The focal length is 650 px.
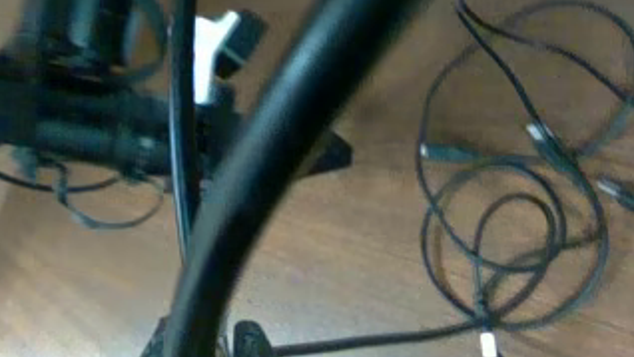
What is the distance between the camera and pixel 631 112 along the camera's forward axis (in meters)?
0.412

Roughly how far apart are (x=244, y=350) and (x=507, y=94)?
418 millimetres

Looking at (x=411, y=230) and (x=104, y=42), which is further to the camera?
(x=411, y=230)

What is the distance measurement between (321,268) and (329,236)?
2.6 centimetres

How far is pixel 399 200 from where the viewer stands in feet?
1.622

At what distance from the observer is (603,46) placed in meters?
0.436

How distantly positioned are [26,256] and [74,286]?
14.7 centimetres

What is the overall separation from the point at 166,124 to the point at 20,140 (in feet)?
0.303

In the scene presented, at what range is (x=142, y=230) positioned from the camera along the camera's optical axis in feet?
2.256

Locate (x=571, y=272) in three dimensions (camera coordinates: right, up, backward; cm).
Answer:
(14.5, -5.3, -40.5)

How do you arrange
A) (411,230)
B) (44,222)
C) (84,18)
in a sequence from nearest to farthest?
(84,18)
(411,230)
(44,222)

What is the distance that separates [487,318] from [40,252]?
0.602 m

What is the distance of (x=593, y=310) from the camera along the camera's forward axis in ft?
1.289

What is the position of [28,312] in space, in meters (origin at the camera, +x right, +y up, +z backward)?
(-0.359, -0.168, -0.782)

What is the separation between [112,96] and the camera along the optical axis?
0.392 meters

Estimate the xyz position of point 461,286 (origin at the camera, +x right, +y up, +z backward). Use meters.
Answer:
(0.091, -0.068, -0.445)

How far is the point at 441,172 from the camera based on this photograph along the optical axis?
18.90 inches

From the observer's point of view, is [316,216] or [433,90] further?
[316,216]

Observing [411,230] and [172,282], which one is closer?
[411,230]

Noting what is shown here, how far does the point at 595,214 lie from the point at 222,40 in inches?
10.04

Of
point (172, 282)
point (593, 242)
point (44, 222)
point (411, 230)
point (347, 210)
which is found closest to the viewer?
point (593, 242)

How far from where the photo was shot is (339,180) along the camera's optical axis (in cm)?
53.7

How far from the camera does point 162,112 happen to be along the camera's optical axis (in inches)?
15.97
